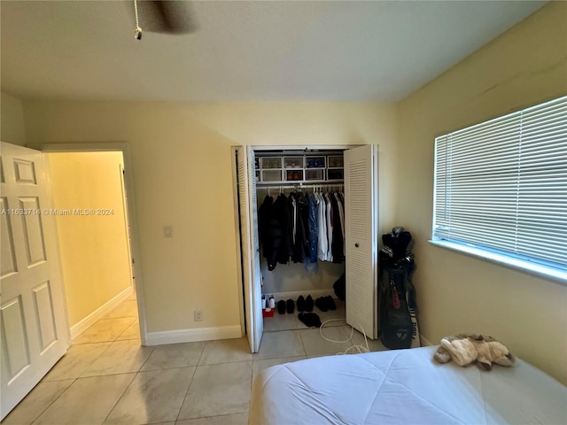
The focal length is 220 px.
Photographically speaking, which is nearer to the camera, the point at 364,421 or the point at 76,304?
the point at 364,421

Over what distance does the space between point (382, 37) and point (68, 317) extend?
12.1 ft

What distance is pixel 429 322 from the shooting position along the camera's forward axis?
2.00 m

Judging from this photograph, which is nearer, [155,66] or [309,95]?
[155,66]

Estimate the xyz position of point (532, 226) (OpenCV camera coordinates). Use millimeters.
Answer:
(1377, 76, 1222)

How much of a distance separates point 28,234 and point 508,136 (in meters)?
3.51

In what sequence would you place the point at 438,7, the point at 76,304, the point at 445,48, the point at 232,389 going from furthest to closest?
the point at 76,304, the point at 232,389, the point at 445,48, the point at 438,7

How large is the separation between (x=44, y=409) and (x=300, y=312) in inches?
90.6

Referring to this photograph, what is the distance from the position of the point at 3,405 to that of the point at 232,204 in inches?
83.4

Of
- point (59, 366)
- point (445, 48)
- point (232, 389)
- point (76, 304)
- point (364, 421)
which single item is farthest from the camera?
point (76, 304)

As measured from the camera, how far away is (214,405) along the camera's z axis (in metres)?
1.57

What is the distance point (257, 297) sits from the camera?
214cm

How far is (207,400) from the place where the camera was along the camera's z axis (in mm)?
1606

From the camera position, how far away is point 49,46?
1.31 metres

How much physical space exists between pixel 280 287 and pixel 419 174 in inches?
86.9

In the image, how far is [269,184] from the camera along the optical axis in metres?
2.87

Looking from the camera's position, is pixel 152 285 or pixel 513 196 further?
pixel 152 285

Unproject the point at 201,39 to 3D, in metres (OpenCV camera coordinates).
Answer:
(-0.48, -1.01, 1.30)

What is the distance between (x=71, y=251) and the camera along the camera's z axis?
2.42m

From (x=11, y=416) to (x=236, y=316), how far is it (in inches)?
64.4

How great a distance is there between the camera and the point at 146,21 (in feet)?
3.75

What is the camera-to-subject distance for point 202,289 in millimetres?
2295

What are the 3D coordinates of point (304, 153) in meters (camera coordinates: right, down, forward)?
(0.26, -0.75, 2.81)
